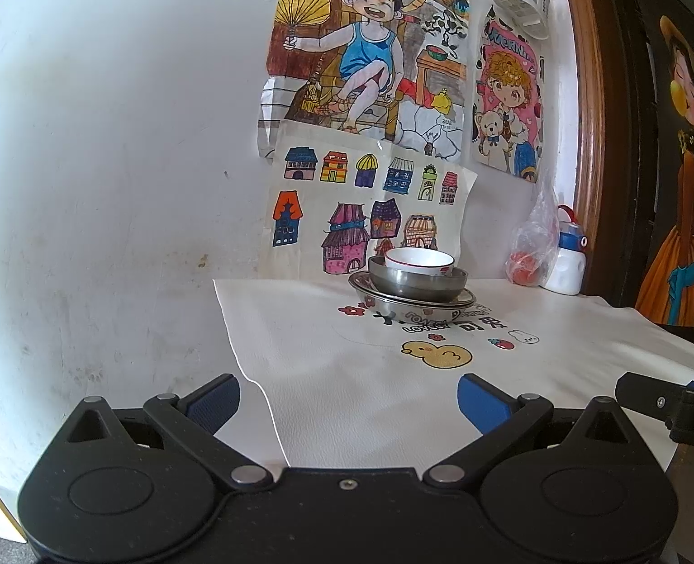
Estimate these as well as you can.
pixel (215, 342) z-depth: 18 inches
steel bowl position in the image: (417, 286)
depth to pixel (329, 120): 18 inches
